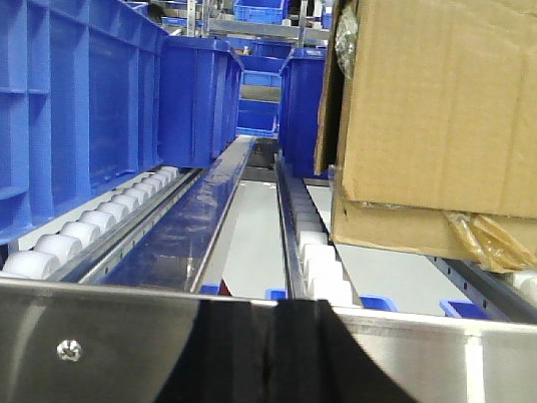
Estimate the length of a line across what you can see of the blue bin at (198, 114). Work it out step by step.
Actual span ≈ 16.8 cm
Edge pixels: (196, 166), (203, 38)
Span in pixels = √((203 - 196)² + (166 - 38)²) = 128 px
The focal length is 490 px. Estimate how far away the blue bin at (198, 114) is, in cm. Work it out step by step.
Distance from the camera = focal length × actual span / span in pixels = 490 × 16.8 / 128 = 64.3 cm
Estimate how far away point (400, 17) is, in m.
0.323
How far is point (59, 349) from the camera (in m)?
0.183
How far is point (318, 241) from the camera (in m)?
0.366
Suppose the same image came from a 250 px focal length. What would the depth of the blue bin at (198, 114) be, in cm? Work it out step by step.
Distance from the camera = focal length × actual span / span in pixels = 250 × 16.8 / 128 = 32.8 cm
